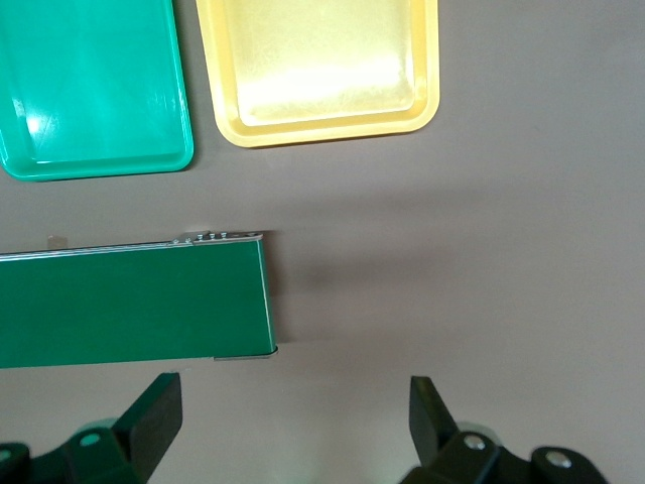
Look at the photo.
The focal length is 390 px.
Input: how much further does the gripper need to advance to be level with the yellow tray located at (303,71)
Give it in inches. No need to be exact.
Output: Projected onto the approach axis, the distance from the fingertips to the yellow tray located at (303,71) comes to 13 inches.
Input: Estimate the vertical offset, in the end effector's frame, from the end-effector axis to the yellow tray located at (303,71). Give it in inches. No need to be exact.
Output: For the arm to point straight at the yellow tray located at (303,71), its up/down shift in the gripper's frame is 9 inches up.
